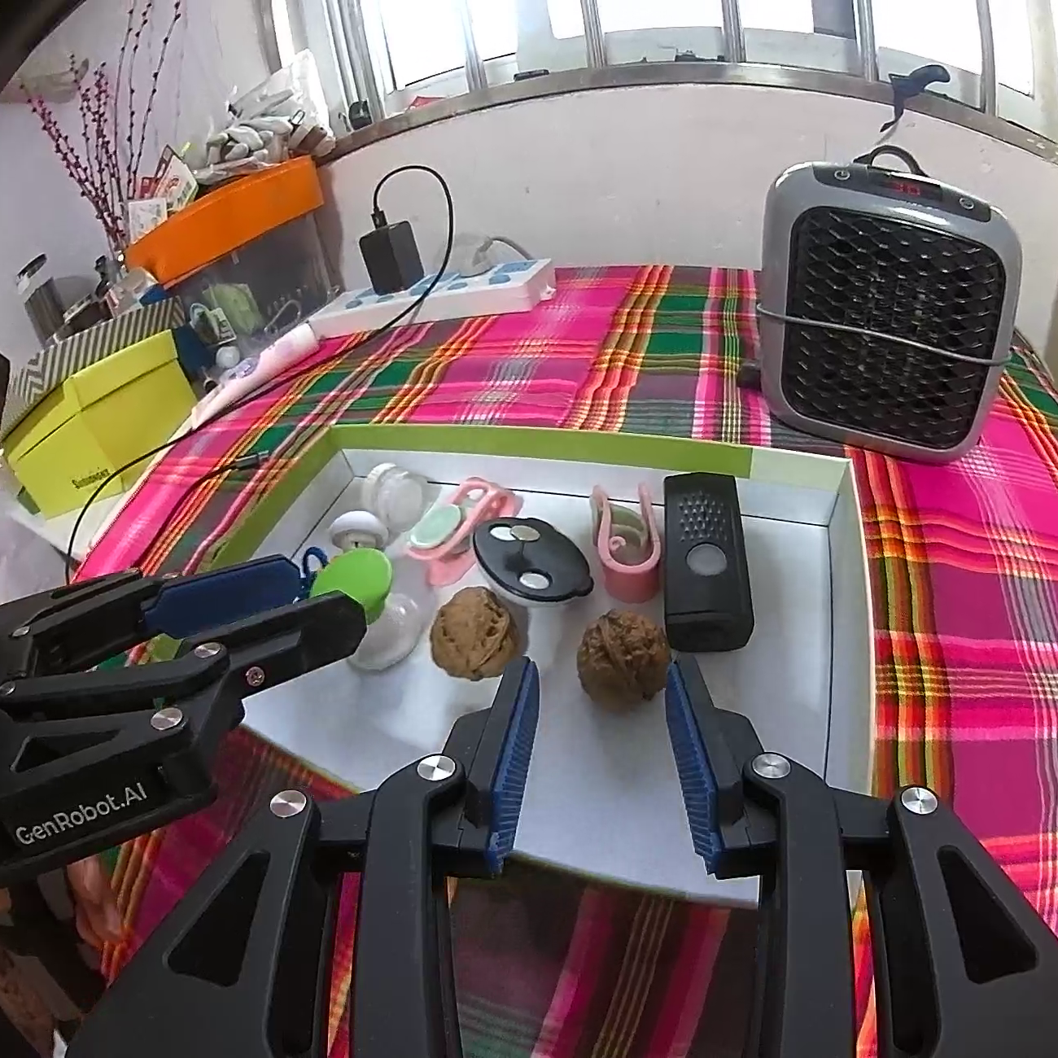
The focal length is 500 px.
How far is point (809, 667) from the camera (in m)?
0.149
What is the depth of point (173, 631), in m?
0.116
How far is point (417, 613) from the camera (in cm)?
18.2
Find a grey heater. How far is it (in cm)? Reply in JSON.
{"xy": [892, 277], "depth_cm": 15.0}
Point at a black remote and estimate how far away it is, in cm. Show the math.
Location: (706, 574)
Edges: (664, 563), (746, 560)
Size in pixels = √((746 - 664)² + (563 - 560)²) = 82 px
True size ≈ 2.6 cm
Depth = focal length × true size / size in pixels = 500 × 2.6 / 82 = 15.9 cm
